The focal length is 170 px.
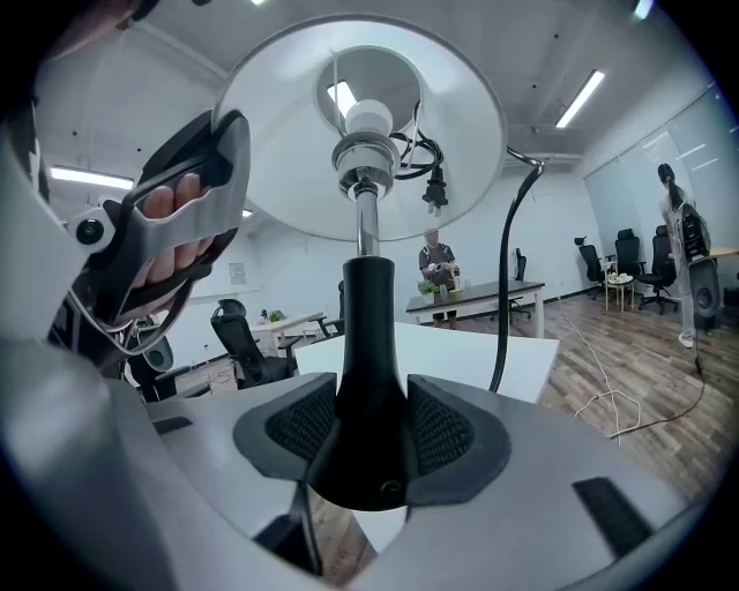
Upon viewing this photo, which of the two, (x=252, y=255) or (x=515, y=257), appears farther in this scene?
(x=252, y=255)

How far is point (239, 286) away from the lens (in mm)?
4020

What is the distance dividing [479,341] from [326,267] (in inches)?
147.85

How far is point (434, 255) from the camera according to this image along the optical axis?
2.30 metres

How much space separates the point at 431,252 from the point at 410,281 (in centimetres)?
110.5

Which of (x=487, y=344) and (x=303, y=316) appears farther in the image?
(x=303, y=316)

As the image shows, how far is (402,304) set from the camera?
3.44 m

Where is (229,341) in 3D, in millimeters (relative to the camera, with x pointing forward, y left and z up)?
(1161, 1150, -412)

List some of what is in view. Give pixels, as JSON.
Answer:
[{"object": "black flared stem", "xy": [370, 336]}, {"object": "black plug", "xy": [437, 189]}, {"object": "bulb", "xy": [370, 114]}]

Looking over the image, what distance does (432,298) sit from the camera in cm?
147.9

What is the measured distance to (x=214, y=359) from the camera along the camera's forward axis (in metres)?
3.21

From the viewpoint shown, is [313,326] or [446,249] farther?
[313,326]

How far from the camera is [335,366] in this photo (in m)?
0.61

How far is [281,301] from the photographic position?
4499mm

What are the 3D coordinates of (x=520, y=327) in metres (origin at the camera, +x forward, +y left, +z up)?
(2.108, -2.203, -0.548)

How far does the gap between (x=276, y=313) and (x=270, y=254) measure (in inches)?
115.53

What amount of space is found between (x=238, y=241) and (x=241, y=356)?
4332 millimetres

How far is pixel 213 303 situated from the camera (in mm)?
3343
